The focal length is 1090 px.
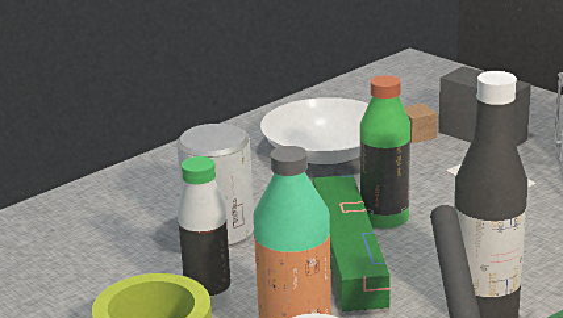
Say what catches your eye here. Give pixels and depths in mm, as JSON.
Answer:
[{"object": "bottle", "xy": [204, 230], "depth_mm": 980}, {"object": "bowl", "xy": [317, 128], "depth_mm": 1351}]

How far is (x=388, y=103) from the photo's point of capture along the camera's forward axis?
3.586 feet

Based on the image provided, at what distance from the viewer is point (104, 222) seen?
117.3 centimetres

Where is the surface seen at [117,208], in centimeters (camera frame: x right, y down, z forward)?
(-18.1, 5.5, 120.1)

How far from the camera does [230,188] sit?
108.8 centimetres

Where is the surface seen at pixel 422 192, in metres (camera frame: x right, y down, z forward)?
(0.155, 0.037, 1.210)

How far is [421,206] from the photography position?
1181mm

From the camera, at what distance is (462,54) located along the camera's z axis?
5.590ft

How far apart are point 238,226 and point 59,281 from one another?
0.617 ft

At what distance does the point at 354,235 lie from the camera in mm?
1059

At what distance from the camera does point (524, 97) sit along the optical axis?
1.282 meters

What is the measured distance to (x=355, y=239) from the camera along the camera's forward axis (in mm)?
1053
